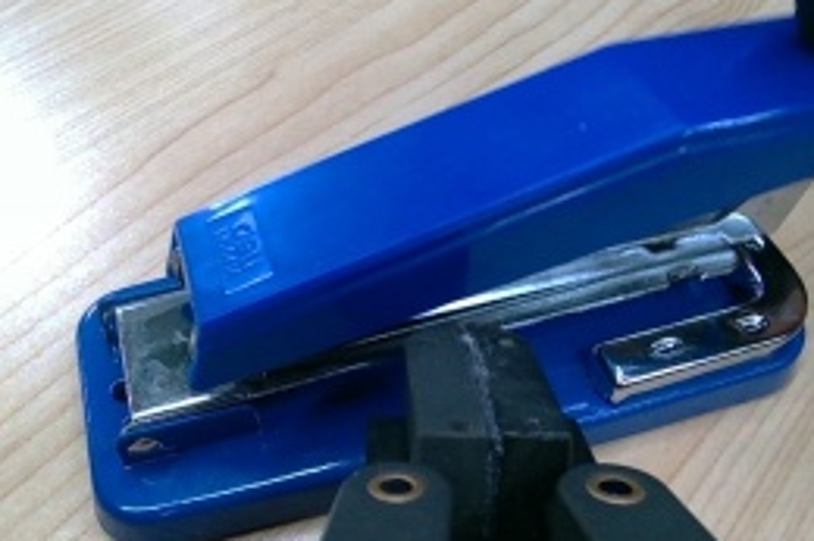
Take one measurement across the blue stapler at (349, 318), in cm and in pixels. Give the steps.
Physical size ≈ 12.8 cm
Opposite edges: (87, 394), (803, 187)
Apparent size = √((803 - 87)² + (394 - 187)²) = 745 px
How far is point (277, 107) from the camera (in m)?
0.176
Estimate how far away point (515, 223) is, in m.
0.092
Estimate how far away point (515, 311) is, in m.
0.116
